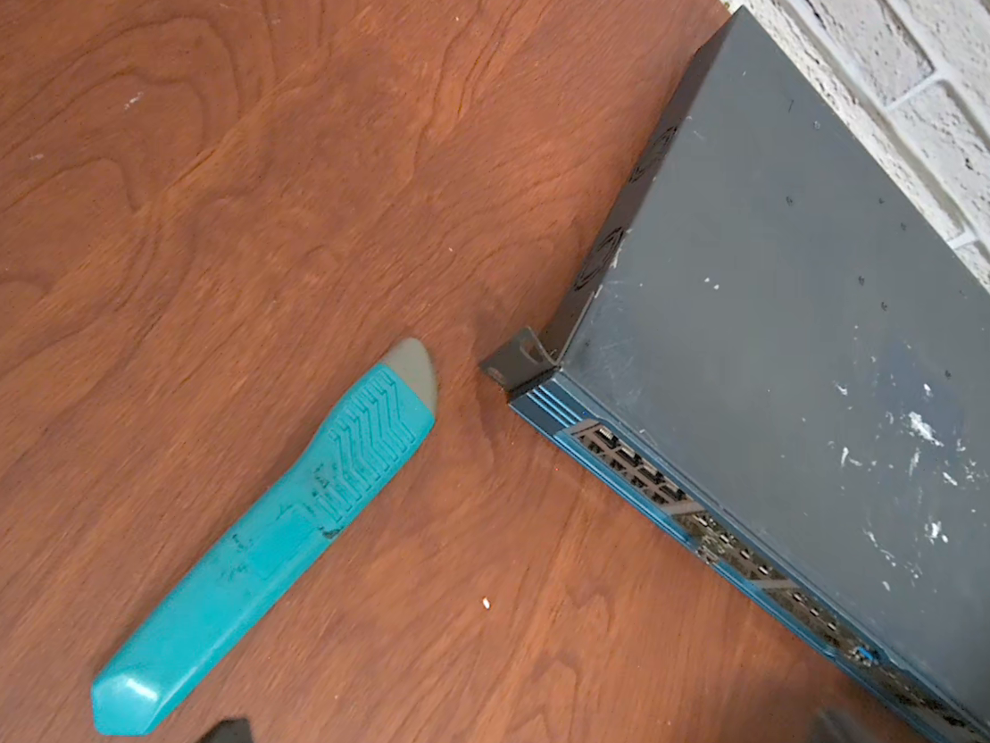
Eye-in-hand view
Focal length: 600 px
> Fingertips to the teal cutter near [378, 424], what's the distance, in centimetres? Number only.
15.9
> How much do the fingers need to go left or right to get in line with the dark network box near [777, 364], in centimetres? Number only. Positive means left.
-12.6
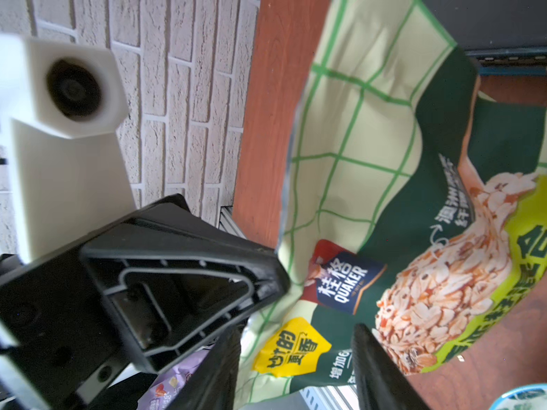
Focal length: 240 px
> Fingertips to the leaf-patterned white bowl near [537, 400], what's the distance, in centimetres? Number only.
18.4
